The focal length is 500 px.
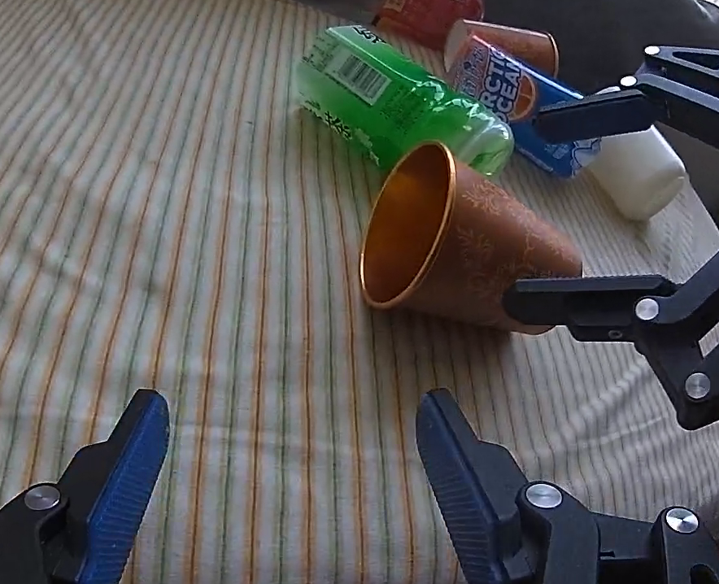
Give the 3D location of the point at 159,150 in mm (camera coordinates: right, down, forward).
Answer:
(-100, -72, 231)

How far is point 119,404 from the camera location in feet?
0.50

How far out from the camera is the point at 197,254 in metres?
0.20

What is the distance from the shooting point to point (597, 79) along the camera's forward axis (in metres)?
0.53

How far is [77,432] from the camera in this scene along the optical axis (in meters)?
0.14

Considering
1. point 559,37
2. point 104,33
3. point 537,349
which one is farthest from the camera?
point 559,37

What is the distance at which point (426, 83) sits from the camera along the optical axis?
0.813 feet

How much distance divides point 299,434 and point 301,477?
1.6cm

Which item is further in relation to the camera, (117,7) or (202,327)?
(117,7)

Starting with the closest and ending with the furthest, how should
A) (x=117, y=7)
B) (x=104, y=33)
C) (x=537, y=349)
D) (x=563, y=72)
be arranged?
(x=537, y=349), (x=104, y=33), (x=117, y=7), (x=563, y=72)

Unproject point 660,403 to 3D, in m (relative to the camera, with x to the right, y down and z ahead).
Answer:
(0.184, 0.068, 0.259)

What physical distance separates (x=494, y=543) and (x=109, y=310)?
6.18 inches

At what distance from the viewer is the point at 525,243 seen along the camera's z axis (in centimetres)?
19.3

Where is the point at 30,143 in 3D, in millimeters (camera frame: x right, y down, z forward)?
(-158, -72, 198)

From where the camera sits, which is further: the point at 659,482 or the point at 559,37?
the point at 559,37

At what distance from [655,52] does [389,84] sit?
5.41 inches

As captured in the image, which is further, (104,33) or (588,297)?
(104,33)

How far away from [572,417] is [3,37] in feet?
1.32

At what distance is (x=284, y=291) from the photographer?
0.679 ft

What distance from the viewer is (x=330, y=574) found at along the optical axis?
0.485 ft

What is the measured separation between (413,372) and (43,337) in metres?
0.15

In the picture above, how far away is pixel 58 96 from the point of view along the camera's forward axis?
0.736ft

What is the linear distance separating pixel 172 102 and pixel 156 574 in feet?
0.78
